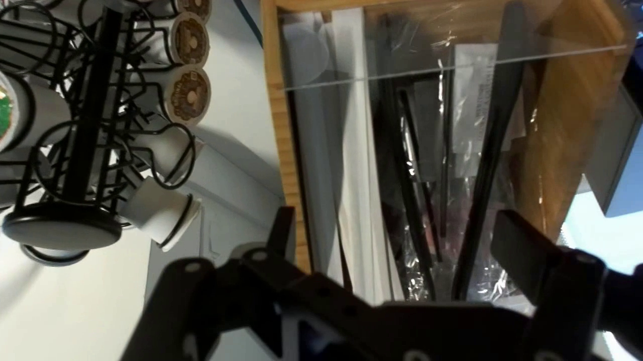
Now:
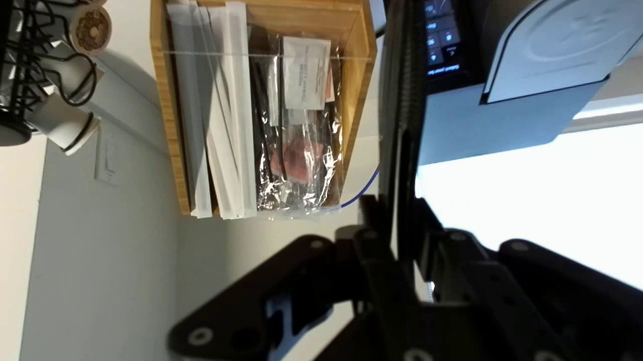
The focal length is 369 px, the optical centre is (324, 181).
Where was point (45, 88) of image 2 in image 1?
[142, 172]
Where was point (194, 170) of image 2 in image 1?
[323, 259]
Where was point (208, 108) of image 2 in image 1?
[341, 170]
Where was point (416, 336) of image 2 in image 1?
on the gripper
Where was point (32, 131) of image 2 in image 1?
[123, 226]
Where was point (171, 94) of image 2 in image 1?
[293, 153]
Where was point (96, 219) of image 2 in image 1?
hidden
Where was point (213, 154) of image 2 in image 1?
[347, 235]
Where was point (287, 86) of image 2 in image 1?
[457, 118]
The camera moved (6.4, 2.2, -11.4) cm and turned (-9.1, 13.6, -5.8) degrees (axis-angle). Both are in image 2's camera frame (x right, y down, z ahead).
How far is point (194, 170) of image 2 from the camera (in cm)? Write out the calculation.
Same point in image 1: (323, 259)
Lens distortion: small
With the camera's turn undone = (323, 259) rotated by (9.1, -13.6, 5.8) degrees = (229, 196)
Disparity in x = 229 - 194 = 35 px
Pixels from centre = 229 - 324 = -95 px
Depth = (focal length * move right - pixels from centre * move ahead) / disparity = (369 * 6.4 - (-95) * (-11.4)) / 35 = (2361.6 - 1083) / 35 = 1278.6 / 35 = 36.5 cm
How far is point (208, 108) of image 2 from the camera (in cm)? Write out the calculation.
Same point in image 1: (341, 170)
Lens distortion: small
With the camera's turn undone = (341, 170) rotated by (9.1, -13.6, 5.8) degrees = (256, 107)
Disparity in x = 256 - 208 = 48 px
Pixels from centre = 256 - 324 = -68 px
Depth = (focal length * move right - pixels from centre * move ahead) / disparity = (369 * 6.4 - (-68) * (-11.4)) / 48 = (2361.6 - 775.2) / 48 = 1586.4 / 48 = 33.1 cm
